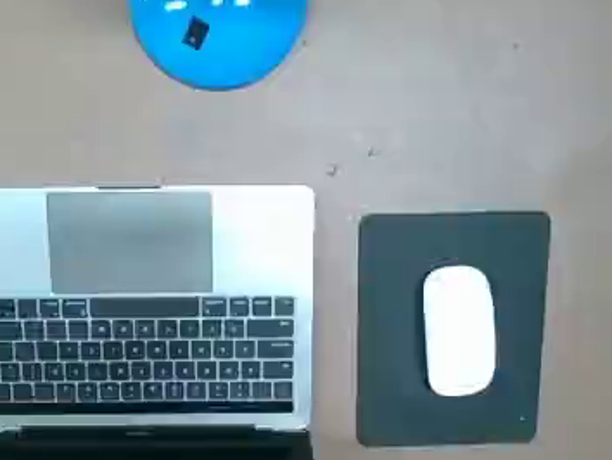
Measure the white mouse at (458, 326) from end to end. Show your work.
True size ≈ 11.2 cm
Edges: (455, 265), (463, 394)
Size in the image = √((463 - 455)² + (394 - 265)²) = 129 px
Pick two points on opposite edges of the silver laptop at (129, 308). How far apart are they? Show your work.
True size ≈ 20.5 cm
Edges: (129, 188), (130, 425)
Size in the image = √((130 - 129)² + (425 - 188)²) = 237 px
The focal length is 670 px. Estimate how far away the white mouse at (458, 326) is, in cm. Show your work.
Depth = focal length · true size / size in the image = 670 · 11.2 / 129 = 58.2 cm
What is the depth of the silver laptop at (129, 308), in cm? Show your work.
Depth = focal length · true size / size in the image = 670 · 20.5 / 237 = 58.0 cm
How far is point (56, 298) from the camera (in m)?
0.57
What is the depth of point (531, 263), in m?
0.57
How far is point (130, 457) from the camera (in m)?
0.56
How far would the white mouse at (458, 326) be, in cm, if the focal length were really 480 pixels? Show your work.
Depth = focal length · true size / size in the image = 480 · 11.2 / 129 = 41.7 cm
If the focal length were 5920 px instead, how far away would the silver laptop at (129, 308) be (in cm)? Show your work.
Depth = focal length · true size / size in the image = 5920 · 20.5 / 237 = 512.1 cm
